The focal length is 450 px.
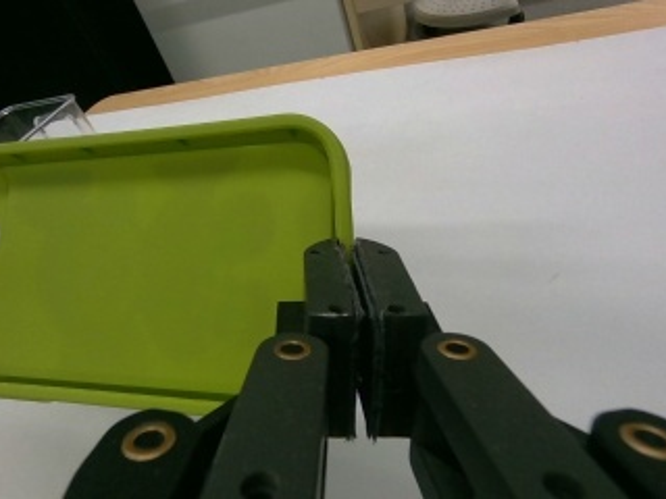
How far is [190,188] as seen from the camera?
0.372ft

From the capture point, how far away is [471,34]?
16.88 inches

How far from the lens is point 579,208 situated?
0.23 metres

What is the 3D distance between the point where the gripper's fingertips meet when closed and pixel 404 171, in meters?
0.19

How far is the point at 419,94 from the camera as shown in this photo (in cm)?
34.6

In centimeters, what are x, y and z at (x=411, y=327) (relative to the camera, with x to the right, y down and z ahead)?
(1.3, 1.3, 7.5)

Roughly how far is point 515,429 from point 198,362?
0.244 ft

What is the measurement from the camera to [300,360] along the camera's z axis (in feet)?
0.22

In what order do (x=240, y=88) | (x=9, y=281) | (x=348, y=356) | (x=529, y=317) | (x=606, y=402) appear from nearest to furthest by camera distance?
(x=348, y=356)
(x=9, y=281)
(x=606, y=402)
(x=529, y=317)
(x=240, y=88)

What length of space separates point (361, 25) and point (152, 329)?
60.81 inches

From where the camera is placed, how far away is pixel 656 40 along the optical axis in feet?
1.00

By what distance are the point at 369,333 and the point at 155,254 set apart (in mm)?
66

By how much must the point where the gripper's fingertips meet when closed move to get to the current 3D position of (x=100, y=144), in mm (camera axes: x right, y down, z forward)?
(-64, -35, 4)

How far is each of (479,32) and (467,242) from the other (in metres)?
0.29

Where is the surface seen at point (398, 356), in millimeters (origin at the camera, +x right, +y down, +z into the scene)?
(11, 18, 75)

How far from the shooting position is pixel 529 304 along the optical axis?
19.7cm

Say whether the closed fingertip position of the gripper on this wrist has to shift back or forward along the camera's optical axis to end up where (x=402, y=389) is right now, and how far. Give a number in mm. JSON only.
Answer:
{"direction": "back", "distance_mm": 38}

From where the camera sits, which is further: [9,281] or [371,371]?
[9,281]

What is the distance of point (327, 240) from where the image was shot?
0.331 ft

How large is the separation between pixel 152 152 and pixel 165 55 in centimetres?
180.9

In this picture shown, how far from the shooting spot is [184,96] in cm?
52.3

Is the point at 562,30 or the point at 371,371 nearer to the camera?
the point at 371,371

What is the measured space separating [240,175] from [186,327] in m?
0.04

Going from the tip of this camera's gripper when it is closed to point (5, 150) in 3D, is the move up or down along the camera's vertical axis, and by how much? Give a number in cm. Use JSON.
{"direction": "up", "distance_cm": 3.6}

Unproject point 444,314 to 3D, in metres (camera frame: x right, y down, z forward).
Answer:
(0.049, 0.029, 0.205)

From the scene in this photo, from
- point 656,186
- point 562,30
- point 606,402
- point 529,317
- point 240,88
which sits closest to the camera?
point 606,402

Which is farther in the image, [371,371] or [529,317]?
[529,317]
